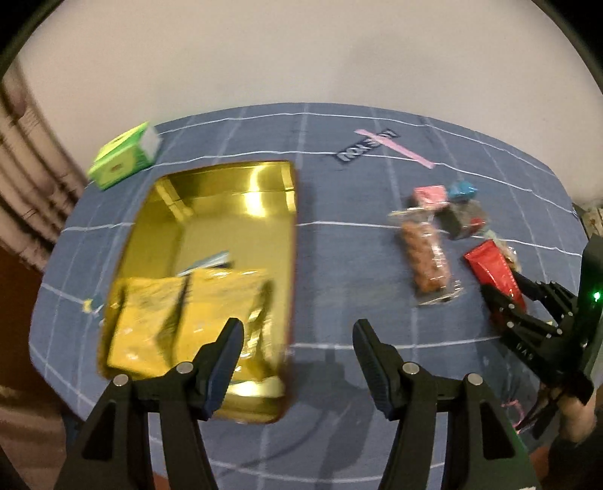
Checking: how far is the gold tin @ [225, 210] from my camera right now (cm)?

Estimated at 26.2 cm.

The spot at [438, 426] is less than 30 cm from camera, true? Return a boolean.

true

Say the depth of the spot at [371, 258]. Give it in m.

Looks like 0.223 m.

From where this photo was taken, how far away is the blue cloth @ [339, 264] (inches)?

Around 8.7 in.

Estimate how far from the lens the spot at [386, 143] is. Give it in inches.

12.2 in or so.

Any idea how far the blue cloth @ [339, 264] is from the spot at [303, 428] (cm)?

Roughly 15.5 cm.

